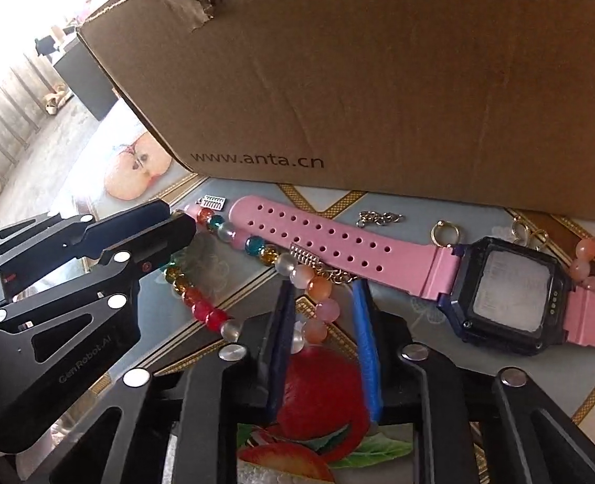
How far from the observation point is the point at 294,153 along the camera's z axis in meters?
0.137

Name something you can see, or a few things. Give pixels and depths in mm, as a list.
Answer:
- pink watch (503, 294): 102 mm

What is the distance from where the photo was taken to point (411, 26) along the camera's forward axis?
64 mm

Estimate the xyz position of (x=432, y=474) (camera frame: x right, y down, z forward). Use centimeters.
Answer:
(2.3, 4.3, 4.4)

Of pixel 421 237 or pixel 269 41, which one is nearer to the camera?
pixel 269 41

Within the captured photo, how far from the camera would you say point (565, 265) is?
0.353ft

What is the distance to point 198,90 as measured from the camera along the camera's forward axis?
0.370ft

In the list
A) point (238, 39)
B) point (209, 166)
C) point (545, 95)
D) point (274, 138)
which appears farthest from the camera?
point (209, 166)

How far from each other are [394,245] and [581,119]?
0.295ft

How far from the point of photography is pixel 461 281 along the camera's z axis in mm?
111

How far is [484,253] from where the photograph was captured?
0.366 ft

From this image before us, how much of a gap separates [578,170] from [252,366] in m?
0.129

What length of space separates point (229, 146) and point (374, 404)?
0.411 ft

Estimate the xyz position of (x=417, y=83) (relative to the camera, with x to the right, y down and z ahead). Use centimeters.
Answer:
(3.4, -4.5, 8.0)

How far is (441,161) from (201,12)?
99 mm

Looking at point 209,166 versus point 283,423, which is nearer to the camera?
point 283,423

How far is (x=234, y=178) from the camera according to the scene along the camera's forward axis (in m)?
0.177

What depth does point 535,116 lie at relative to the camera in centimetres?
7.2
